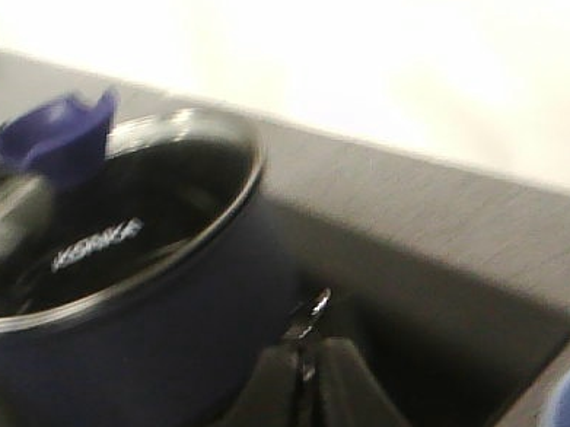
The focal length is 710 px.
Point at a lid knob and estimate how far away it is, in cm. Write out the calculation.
Location: (56, 140)
Endpoints: (11, 169), (111, 119)
Size in the image = sqrt((111 - 11)^2 + (169 - 119)^2) = 112 px
Actual size: about 5.0 cm
Distance = focal length * actual size / size in the image = 710 * 5.0 / 112 = 31.7 cm
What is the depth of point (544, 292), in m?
0.425
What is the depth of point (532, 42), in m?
0.447
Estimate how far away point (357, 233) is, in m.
0.523
